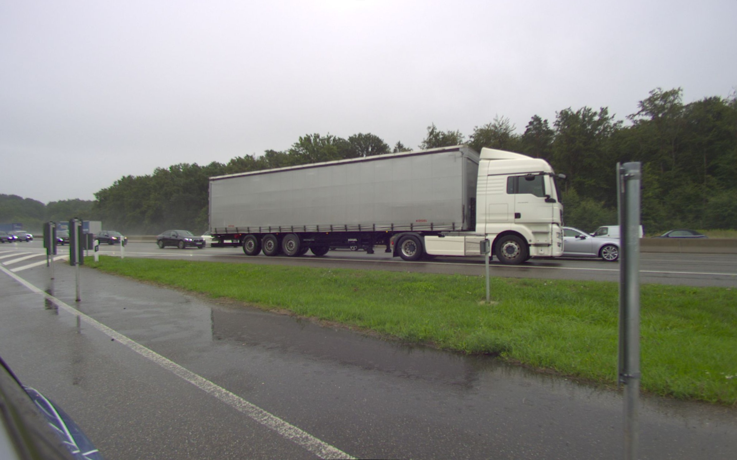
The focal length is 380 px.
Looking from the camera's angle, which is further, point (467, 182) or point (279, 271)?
point (467, 182)

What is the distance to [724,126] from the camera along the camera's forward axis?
67617mm

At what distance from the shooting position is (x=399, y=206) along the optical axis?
47.5ft

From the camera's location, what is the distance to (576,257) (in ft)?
50.1

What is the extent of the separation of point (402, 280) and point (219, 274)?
20.1 ft

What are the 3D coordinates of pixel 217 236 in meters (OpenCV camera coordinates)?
(-7.72, 0.41, 20.26)

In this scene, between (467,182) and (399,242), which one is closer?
(467,182)

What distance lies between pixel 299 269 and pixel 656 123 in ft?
34.6

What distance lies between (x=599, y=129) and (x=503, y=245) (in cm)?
1152

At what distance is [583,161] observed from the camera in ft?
254

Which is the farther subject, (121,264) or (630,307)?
(121,264)

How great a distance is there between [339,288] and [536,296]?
14.4ft

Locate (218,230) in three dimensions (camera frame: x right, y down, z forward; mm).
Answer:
(-7422, 85, 19731)

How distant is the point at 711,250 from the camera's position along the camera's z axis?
21.3m

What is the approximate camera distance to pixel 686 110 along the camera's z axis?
1584mm

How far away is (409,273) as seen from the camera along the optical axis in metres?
9.85

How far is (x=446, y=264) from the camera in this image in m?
13.1

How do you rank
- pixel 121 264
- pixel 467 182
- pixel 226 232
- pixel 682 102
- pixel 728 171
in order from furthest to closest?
1. pixel 728 171
2. pixel 226 232
3. pixel 121 264
4. pixel 467 182
5. pixel 682 102

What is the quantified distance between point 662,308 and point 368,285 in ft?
18.5

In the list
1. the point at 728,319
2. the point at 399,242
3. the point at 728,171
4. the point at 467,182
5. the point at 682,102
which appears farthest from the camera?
the point at 728,171

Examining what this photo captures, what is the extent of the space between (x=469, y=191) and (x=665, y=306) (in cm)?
748

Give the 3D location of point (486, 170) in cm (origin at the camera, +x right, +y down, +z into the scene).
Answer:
(422, -194, 1302)

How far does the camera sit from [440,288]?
8451mm
